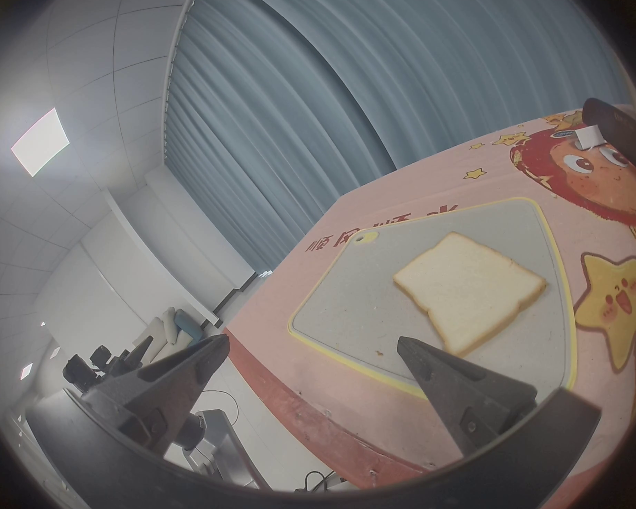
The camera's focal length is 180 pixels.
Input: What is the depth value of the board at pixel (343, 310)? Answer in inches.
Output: Roughly 7.1 inches.
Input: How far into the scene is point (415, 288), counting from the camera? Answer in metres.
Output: It's 0.143 metres away.
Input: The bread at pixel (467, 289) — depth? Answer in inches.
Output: It's 4.3 inches away.
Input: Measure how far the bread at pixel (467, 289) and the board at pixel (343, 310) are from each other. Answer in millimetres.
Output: Close to 115 millimetres.
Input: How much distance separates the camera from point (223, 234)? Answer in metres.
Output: Roughly 3.054 metres from the viewpoint.
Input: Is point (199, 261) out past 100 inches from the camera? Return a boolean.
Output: true
